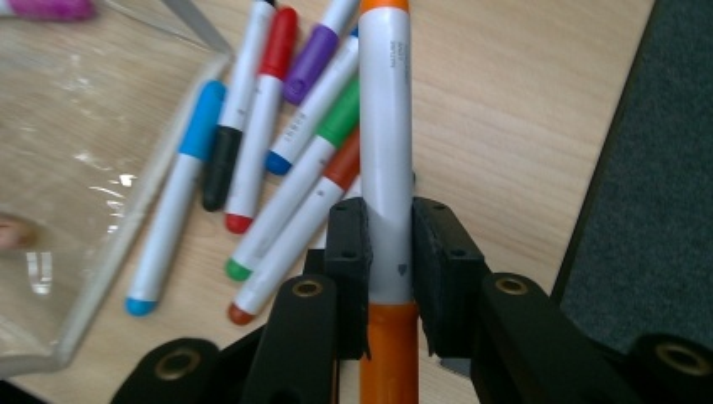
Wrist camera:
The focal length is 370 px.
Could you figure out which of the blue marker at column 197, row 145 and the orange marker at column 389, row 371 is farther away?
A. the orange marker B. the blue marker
B
